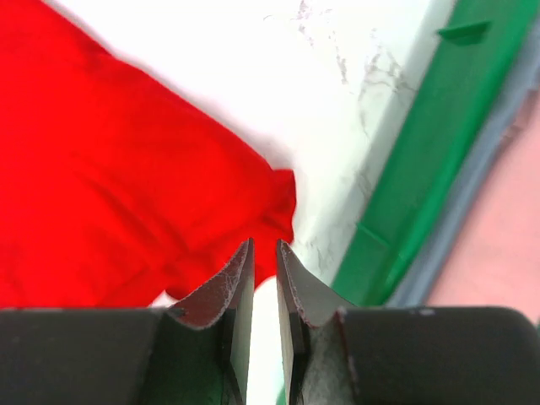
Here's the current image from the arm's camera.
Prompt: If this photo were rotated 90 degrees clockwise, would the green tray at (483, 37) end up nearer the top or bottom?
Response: Bottom.

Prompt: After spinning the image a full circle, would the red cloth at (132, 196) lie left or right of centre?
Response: Left.

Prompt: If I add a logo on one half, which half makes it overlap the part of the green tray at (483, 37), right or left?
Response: Right.

